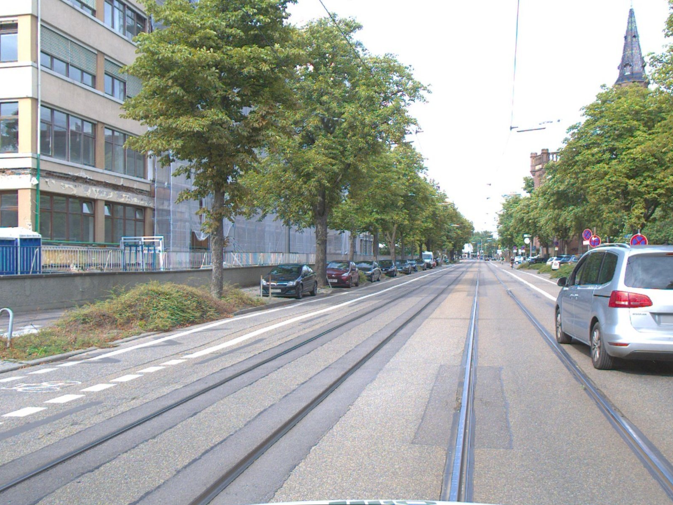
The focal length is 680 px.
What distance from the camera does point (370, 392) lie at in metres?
7.63

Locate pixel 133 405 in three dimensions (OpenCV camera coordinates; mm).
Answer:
(-2191, 1572, 7393)

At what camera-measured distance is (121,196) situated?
1618 inches

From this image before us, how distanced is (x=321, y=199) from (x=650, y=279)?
26799 mm

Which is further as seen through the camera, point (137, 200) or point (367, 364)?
point (137, 200)

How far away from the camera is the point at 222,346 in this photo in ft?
40.9

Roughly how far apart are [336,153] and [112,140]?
1609 centimetres

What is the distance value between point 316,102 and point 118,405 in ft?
91.3

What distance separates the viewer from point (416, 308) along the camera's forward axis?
20.9m

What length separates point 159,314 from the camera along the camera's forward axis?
1611 centimetres

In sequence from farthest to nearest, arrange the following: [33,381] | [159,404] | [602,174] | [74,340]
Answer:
[602,174] → [74,340] → [33,381] → [159,404]

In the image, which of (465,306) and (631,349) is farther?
(465,306)

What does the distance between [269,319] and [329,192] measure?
17.5m

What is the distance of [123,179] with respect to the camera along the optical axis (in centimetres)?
4116

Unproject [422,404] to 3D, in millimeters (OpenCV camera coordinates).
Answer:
(906, 1513, 7111)

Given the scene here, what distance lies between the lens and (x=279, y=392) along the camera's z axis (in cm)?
797

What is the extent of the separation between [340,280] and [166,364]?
27776mm

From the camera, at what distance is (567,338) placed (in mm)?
11905

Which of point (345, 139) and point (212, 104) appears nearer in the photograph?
point (212, 104)

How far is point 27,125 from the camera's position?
33.0 meters

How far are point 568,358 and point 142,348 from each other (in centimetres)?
763

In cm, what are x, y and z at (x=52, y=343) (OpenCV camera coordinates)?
(-537, 163, 1295)

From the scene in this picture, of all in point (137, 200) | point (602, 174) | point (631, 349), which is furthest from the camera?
point (137, 200)
